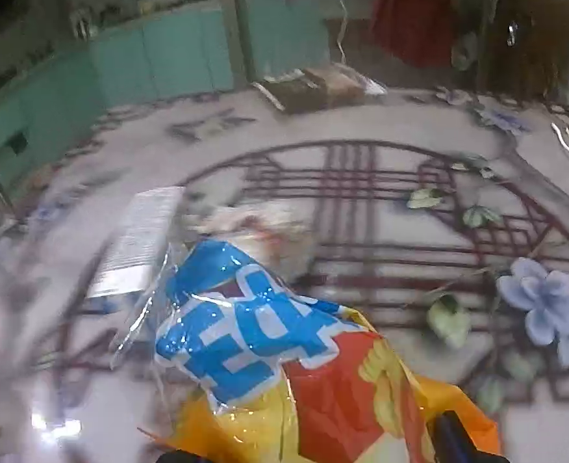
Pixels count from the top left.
> If you measured from the camera, would the spot at (78, 208) or the spot at (517, 341) be closer?
spot at (517, 341)
> what is distance of the spot at (192, 82) to the camera
[inches] Number only.
101.3
> What's nearer the camera in this picture, the spot at (401, 219) or the spot at (534, 442)?
spot at (534, 442)
> How much extra depth does the spot at (117, 87) have over the spot at (523, 309), in inches? Number only.
93.1
> how far is the spot at (523, 309) from the spot at (517, 341) in real life
[inches] Number only.
1.2
